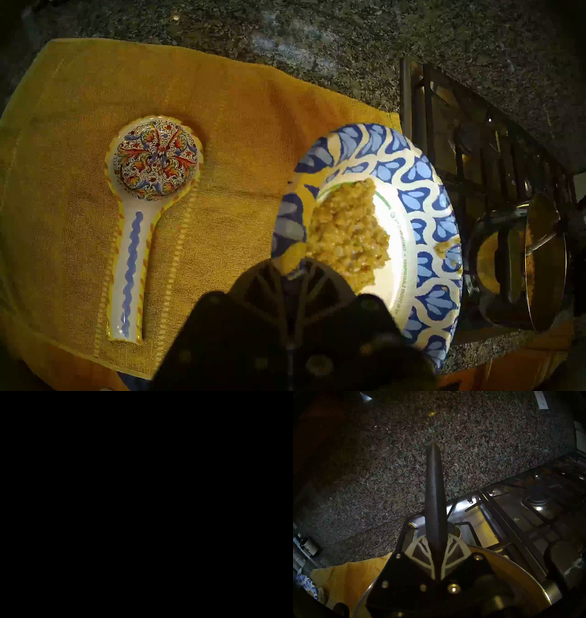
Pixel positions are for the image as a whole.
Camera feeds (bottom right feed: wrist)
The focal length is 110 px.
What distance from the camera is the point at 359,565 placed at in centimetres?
34.9

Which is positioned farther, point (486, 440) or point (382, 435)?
point (486, 440)

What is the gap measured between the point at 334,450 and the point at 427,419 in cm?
37.4

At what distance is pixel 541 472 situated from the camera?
36.3cm

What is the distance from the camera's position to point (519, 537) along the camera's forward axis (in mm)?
206

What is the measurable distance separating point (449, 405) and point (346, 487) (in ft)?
1.659

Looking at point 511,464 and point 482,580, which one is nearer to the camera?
point 482,580

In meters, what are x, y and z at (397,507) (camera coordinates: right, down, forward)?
(-0.177, 0.016, 0.494)

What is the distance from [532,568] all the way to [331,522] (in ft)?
2.678

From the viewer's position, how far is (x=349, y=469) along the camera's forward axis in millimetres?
393

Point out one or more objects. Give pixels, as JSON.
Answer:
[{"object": "spoon", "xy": [434, 492]}]

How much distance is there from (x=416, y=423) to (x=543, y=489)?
17.75 inches

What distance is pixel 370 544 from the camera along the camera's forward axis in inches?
17.45

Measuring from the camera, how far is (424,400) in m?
0.307

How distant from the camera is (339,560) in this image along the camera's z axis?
43.2 cm

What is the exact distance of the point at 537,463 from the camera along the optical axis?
43.3 cm

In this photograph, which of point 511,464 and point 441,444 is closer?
point 441,444

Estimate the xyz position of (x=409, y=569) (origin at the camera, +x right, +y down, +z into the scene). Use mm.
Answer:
(-18, 42, 67)
